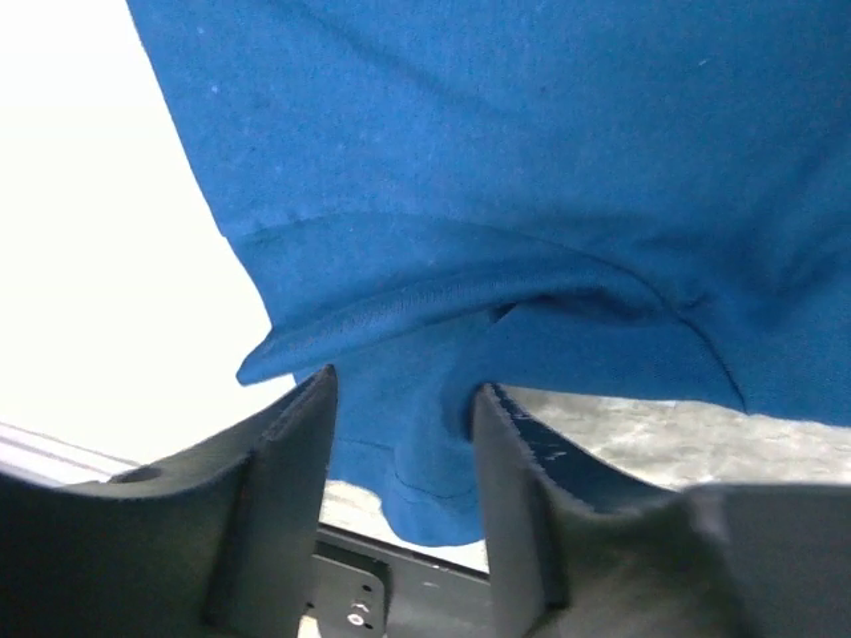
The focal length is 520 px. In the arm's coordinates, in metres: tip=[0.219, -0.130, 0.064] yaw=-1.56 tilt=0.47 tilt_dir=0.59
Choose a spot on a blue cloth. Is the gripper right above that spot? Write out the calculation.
Blue cloth: pixel (406, 424)
Where the gripper would land: (447, 305)
Offset right in the picture ~ -0.018 m
Offset up in the picture ~ -0.064 m
Picture right, in the arm's axes = (cos(yaw), sin(yaw)) = (cos(-1.56), sin(-1.56)) = (0.011, -1.000)
Picture up, in the arm's axes = (-sin(yaw), cos(yaw)) = (1.000, 0.011)
Move = offset right * picture right + offset up * picture up = -0.018 * (0.011, -1.000) + (-0.064) * (1.000, 0.011) = (-0.064, 0.017) m
Goal = tip + move = (0.219, -0.130) + (-0.064, 0.017) = (0.155, -0.113) m
Distance to move = sqrt((-0.064)**2 + 0.017**2) = 0.066 m
Lined up (within 0.02 m)? 0.066 >= 0.02, so no
